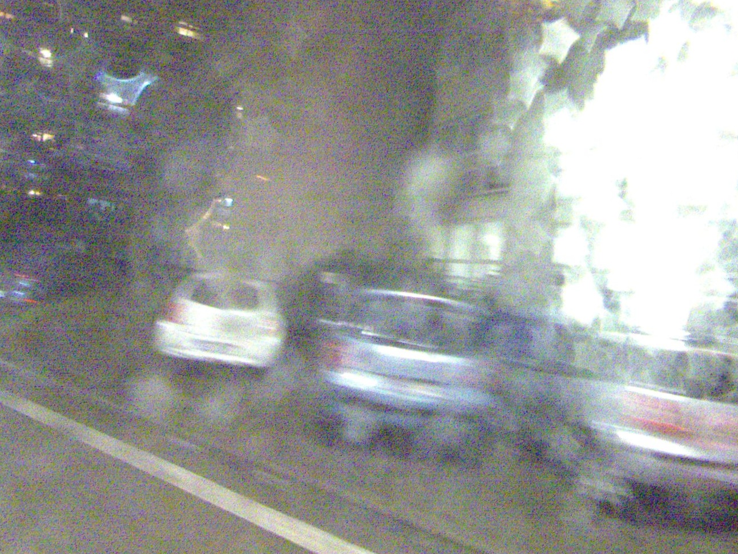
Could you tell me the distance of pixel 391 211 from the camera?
23.5 meters

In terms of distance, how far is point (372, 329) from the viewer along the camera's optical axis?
522 centimetres

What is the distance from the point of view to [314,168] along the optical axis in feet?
72.6

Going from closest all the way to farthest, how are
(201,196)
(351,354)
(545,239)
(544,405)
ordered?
(351,354), (544,405), (545,239), (201,196)

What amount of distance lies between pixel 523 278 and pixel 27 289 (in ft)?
42.2

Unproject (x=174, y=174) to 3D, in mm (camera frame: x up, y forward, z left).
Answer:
(6171, 37763, 12094)

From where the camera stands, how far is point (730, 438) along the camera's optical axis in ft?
13.1

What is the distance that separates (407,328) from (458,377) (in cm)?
67

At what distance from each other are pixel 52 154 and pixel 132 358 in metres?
22.5

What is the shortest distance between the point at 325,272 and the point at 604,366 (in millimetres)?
10051

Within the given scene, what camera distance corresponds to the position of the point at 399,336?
5.18m

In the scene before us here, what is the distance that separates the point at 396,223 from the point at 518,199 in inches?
285

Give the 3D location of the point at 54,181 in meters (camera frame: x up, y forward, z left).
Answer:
(4.12, 27.89, 14.14)

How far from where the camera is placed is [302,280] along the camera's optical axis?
16.3 m

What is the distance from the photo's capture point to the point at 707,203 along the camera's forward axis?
13.0 m

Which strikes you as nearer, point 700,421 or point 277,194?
point 700,421

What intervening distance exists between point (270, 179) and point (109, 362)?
46.3 ft

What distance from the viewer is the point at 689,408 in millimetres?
3998

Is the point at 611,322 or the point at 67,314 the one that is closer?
the point at 67,314

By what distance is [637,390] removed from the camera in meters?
4.22

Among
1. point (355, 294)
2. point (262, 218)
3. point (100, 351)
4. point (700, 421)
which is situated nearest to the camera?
point (700, 421)

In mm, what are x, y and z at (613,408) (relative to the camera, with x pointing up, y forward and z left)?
(-1046, 4408, -2015)
